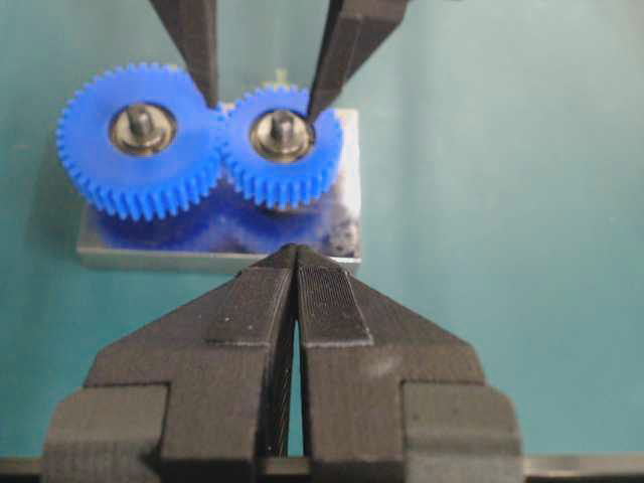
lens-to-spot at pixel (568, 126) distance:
42.0 cm
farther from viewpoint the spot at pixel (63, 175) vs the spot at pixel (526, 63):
the spot at pixel (526, 63)
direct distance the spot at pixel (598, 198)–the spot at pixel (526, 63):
11.2 cm
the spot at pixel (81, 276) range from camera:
35.5 cm
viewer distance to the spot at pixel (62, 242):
36.4 cm
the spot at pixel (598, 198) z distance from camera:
39.5 cm
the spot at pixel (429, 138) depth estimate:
40.9 cm
